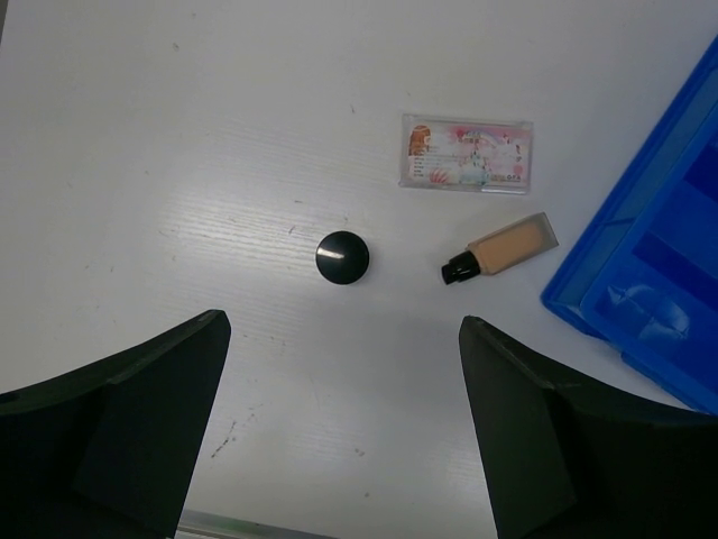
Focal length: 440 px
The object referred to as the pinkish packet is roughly 114 millimeters long.
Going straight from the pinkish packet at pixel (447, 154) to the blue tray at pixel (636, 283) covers 208 millimeters.
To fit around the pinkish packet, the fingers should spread 62 millimeters.
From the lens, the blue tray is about 395 millimeters away.
